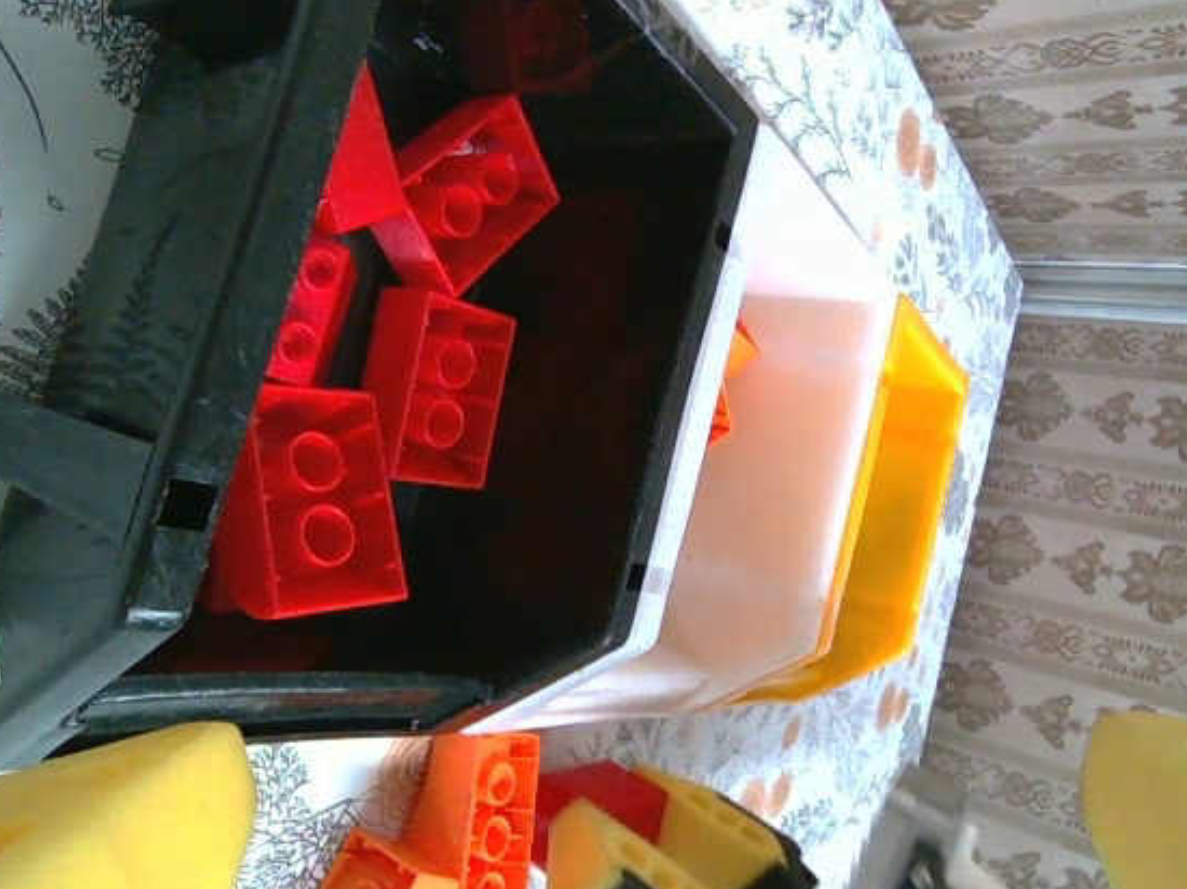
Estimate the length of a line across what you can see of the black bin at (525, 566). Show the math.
True size ≈ 12.9 cm
Edge pixels: (77, 303), (672, 450)
Apparent size = √((672 − 77)² + (450 − 303)²) = 613 px
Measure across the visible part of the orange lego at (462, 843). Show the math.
True size ≈ 4.1 cm
Edge pixels: (402, 838), (529, 850)
Apparent size = √((529 − 402)² + (850 − 838)²) = 128 px
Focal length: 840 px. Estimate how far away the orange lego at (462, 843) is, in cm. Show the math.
Depth = focal length × true size / apparent size = 840 × 4.1 / 128 = 26.9 cm
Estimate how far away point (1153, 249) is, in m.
0.72
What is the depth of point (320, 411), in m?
0.18
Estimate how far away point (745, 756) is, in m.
0.46
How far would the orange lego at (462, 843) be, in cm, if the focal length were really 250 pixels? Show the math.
Depth = focal length × true size / apparent size = 250 × 4.1 / 128 = 8.0 cm
